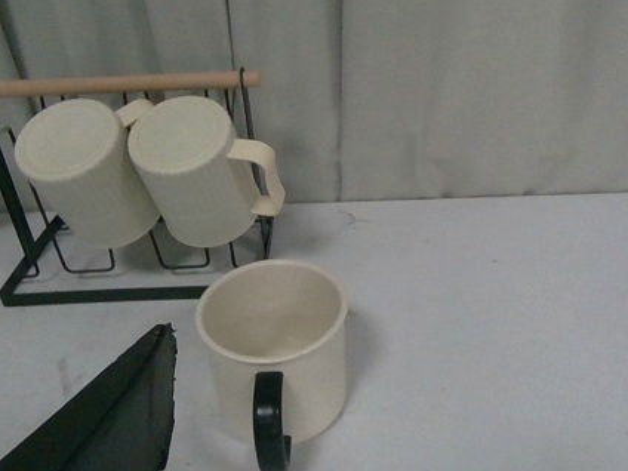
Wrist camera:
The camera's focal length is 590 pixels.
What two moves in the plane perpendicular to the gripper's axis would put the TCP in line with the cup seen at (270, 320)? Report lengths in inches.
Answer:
left 2.5 in and down 9.1 in
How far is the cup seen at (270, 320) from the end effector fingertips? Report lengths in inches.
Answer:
13.9 in
